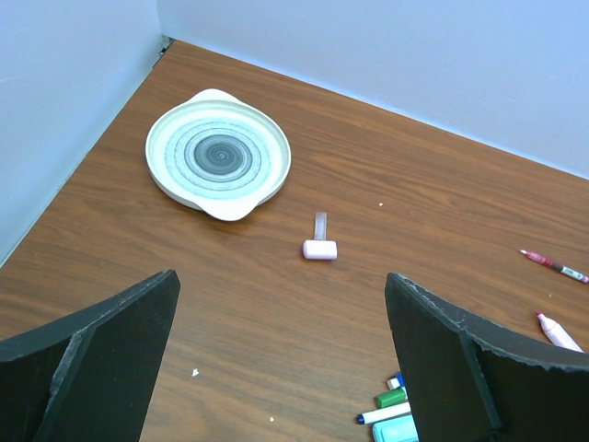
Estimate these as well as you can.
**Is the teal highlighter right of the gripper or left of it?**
Looks like right.

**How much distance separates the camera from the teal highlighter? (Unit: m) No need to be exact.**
The teal highlighter sits about 0.35 m away.

